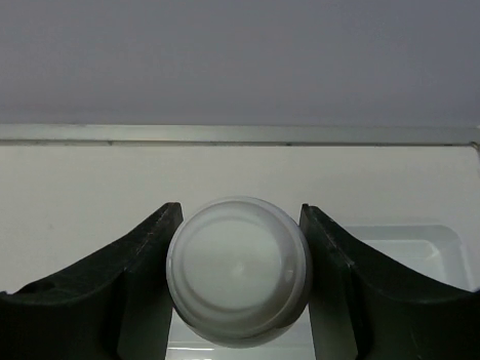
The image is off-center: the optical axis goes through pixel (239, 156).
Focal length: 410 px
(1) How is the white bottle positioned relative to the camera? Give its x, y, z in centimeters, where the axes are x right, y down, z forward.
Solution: 0.0, 2.7, 9.6
